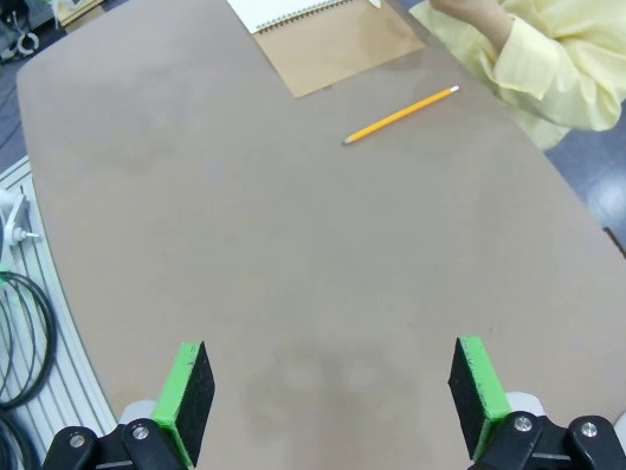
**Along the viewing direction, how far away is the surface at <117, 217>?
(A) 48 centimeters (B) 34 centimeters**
(A) 48 centimeters

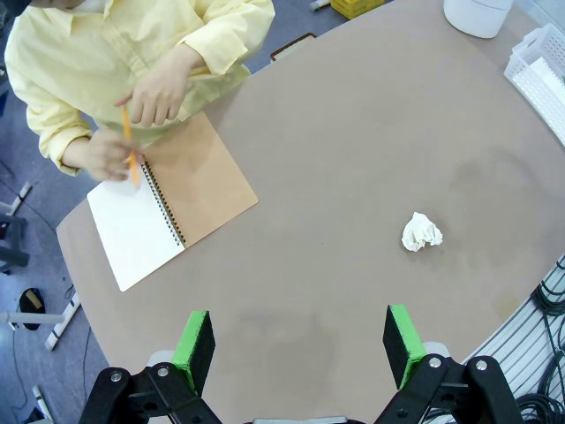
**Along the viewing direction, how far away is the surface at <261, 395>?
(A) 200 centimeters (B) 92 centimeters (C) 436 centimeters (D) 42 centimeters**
(D) 42 centimeters

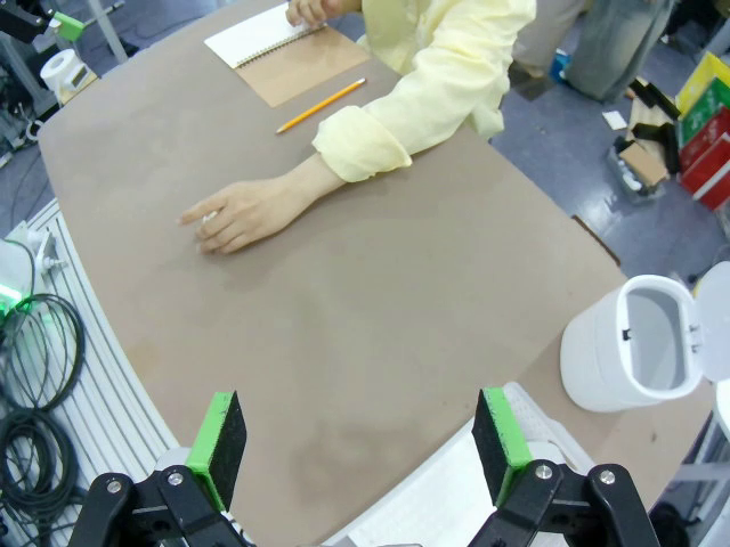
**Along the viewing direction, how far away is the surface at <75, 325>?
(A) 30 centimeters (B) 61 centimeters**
(B) 61 centimeters

